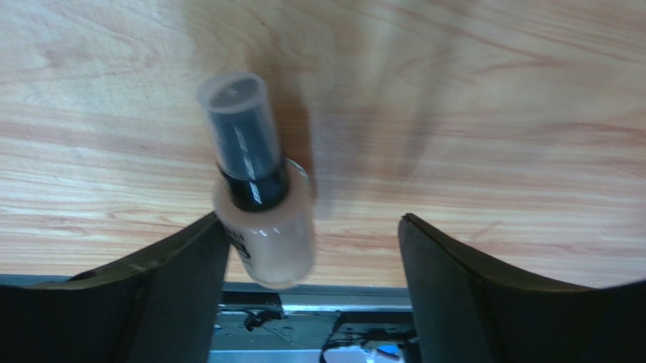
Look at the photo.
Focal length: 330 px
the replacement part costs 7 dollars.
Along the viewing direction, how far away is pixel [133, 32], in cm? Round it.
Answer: 9
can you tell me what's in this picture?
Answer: a small bottle with a dark top sits on a wood-grain surface, with two dark gripper fingers reaching in from the bottom.
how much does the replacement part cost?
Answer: it costs 7 dollars.
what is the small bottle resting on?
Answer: a wood-grain surface
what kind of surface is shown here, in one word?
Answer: wooden
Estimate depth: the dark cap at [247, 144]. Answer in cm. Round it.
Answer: 10
